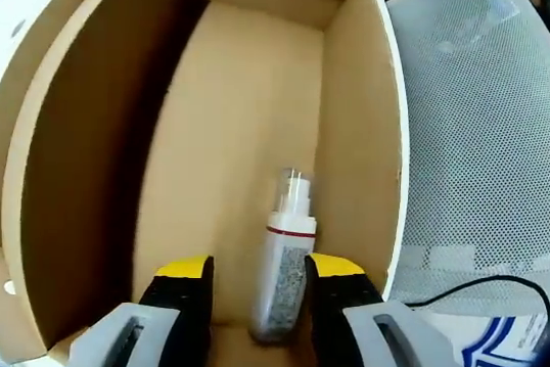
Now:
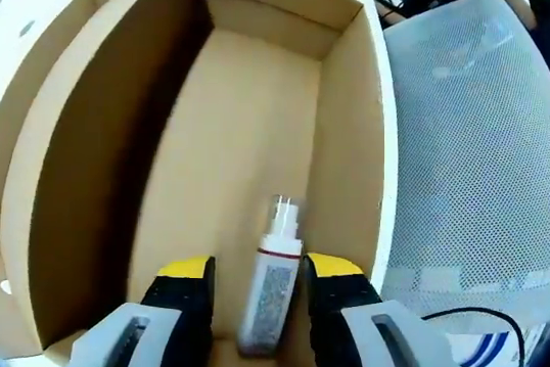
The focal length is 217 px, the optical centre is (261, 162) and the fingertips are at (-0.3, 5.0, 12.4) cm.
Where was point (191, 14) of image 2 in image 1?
out of view
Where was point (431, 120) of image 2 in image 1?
[439, 95]
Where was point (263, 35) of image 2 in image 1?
[261, 7]
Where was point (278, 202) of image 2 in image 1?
[290, 177]
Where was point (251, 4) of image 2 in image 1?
out of view
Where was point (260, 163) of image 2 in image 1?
[263, 137]
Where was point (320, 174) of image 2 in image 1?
[329, 146]
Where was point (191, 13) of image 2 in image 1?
out of view
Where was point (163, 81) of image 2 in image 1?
[156, 61]
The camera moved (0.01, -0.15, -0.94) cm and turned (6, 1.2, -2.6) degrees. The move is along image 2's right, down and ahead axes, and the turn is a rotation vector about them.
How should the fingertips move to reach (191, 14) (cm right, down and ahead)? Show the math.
Same point in image 1: out of view, so can't triangulate
Depth by eye ~ 16.1 cm
Right of the camera ~ -6.5 cm
Down from the camera ~ -13.8 cm
Offset = (right, down, depth) - fingertips = (-6.5, -13.8, 16.1) - (-0.3, 5.0, 12.4) = (-6.2, -18.8, 3.7) cm
Between the fingers? no
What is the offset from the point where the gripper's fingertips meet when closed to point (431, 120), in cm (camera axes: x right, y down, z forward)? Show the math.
Same point in image 1: (439, 95)
Lens distortion: too large to triangulate
Depth by eye ~ 21.4 cm
Right of the camera ~ 22.3 cm
Down from the camera ~ -5.5 cm
Offset = (right, down, depth) - fingertips = (22.3, -5.5, 21.4) - (-0.3, 5.0, 12.4) = (22.6, -10.5, 9.0) cm
Between the fingers? no
